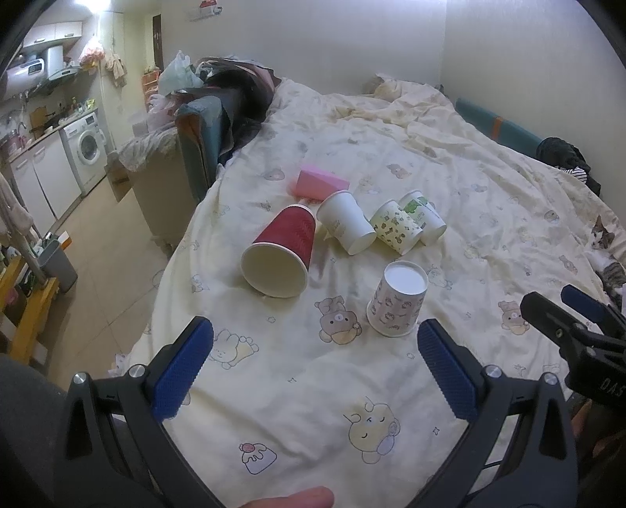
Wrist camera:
Prompt: Looking at this photo, is the cartoon-print duvet at [449, 164] or the plain white cup at [346, 222] farther from where the picture was taken?
Response: cartoon-print duvet

Prompt: Where along the depth axis is the green-leaf cup at [425, 217], counting from the camera (mm)? No need to be exact. Leave out the unit.
Response: 371

Prompt: Which one is more distant from the lens: the bear-print paper cup at [396, 299] or the pink box at [321, 182]?
Response: pink box

Prompt: how far away is the cartoon-print duvet at [449, 164] from the pink box at [321, 182]
In mm, please. No need to be exact. Leave out the unit.
Response: 471

Prompt: Can you tell if the red ribbed cup at [283, 252] is closer to the camera than the green-patterned cup at [396, 226]?
Response: Yep

Prompt: Measure the straight-line distance from the green-patterned cup at [396, 226] to pixel [128, 323]. In mm, please. No need to be exact. Leave out the unit.
Response: 1085

